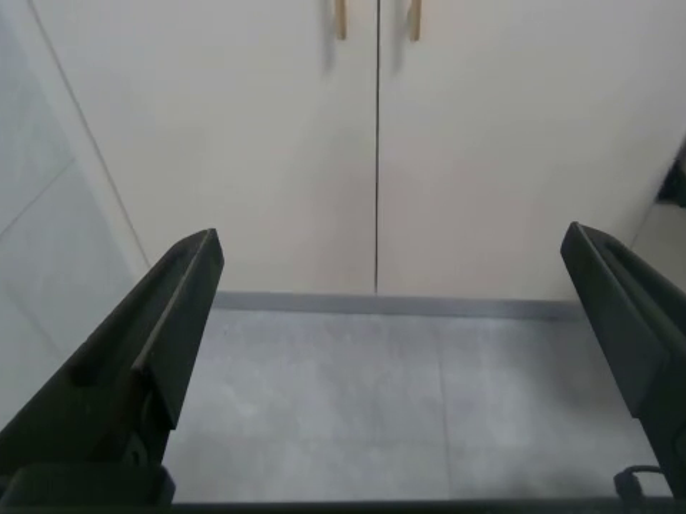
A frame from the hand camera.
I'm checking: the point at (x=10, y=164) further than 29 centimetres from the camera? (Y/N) Y
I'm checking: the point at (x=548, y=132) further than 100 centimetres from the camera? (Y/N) N
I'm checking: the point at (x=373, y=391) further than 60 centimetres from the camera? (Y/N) Y
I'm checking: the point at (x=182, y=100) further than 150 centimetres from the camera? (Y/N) N
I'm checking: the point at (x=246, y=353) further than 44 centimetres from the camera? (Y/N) Y
